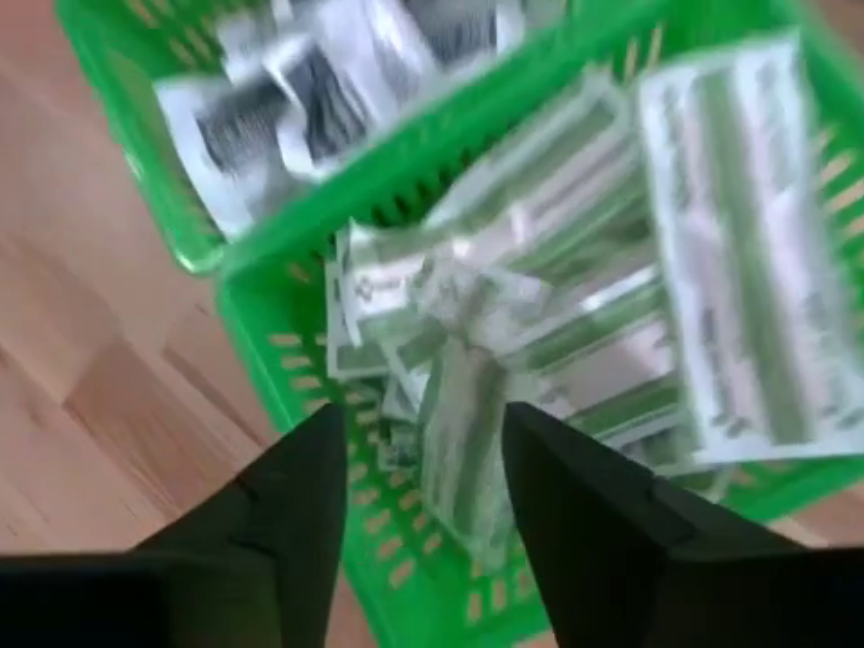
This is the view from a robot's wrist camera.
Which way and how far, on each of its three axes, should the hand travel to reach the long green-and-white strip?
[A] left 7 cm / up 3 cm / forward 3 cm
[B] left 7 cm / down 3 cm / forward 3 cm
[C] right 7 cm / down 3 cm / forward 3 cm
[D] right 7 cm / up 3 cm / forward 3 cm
[D] right 7 cm / up 3 cm / forward 3 cm
